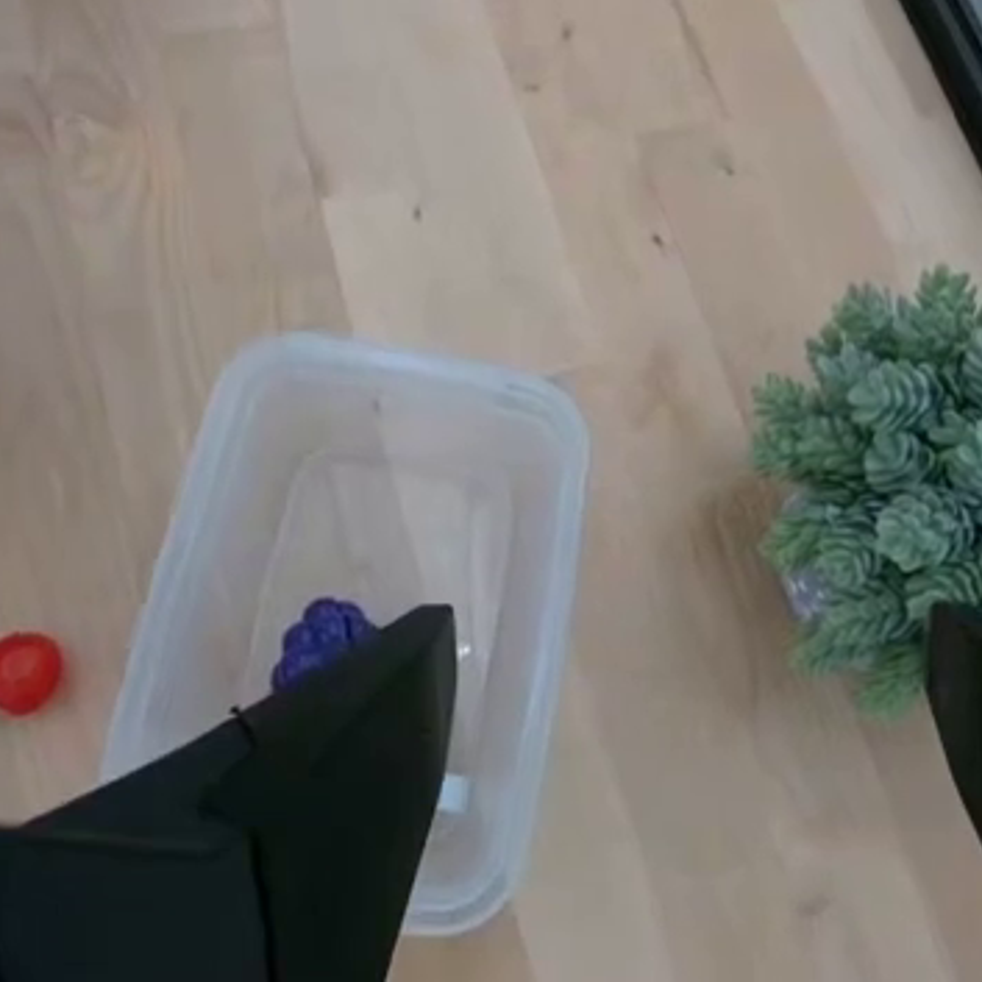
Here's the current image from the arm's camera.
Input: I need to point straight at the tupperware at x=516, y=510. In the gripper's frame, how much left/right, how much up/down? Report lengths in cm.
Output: 4.4 centimetres to the left and 7.3 centimetres down
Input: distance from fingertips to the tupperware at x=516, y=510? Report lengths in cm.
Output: roughly 23.6 centimetres
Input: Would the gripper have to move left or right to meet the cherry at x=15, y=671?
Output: left
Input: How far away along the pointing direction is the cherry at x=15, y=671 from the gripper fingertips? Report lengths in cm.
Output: roughly 14.7 centimetres
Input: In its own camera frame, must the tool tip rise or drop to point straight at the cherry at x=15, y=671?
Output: down
